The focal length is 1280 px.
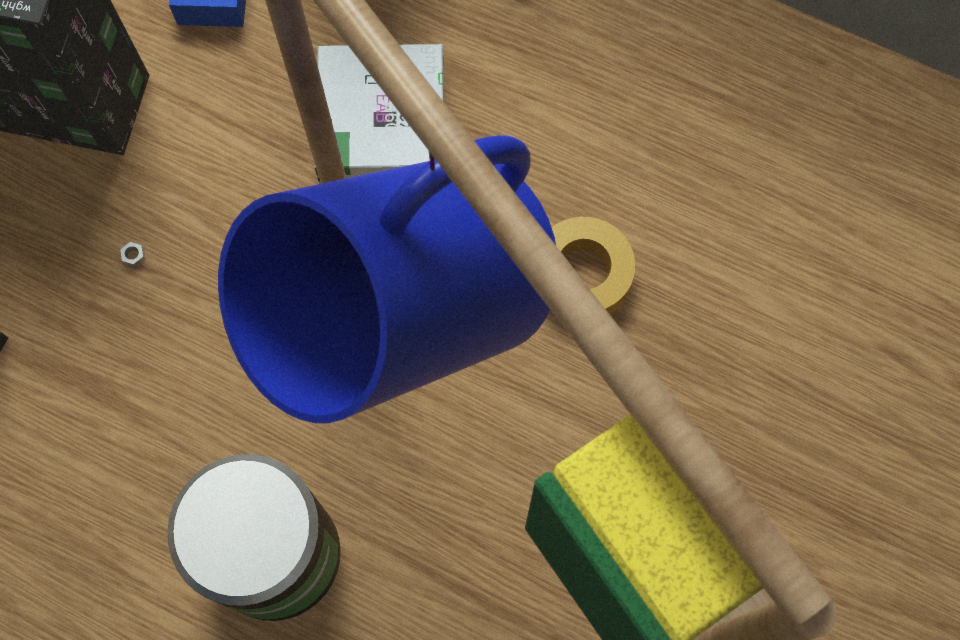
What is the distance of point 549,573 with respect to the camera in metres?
0.724

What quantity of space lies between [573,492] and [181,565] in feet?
1.035

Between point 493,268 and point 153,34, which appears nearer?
point 493,268

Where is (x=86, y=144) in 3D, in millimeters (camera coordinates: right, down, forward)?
(-245, -109, 797)

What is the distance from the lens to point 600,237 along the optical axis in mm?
764

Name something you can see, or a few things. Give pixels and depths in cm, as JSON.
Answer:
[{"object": "mug", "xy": [415, 271], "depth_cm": 43.6}]

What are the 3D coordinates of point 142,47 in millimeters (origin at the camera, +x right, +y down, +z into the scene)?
(-218, -176, 825)

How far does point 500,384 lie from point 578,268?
8.7 cm

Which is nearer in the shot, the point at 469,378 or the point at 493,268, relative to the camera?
the point at 493,268

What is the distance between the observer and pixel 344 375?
49.2cm

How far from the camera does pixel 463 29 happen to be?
0.828m

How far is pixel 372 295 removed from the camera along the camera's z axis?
531 mm

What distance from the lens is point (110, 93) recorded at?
0.760 meters

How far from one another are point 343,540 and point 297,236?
286 millimetres

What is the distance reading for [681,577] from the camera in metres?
0.355

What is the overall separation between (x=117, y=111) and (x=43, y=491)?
23.1 cm

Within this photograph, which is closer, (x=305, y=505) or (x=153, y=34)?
(x=305, y=505)

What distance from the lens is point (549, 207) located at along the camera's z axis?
0.791 m
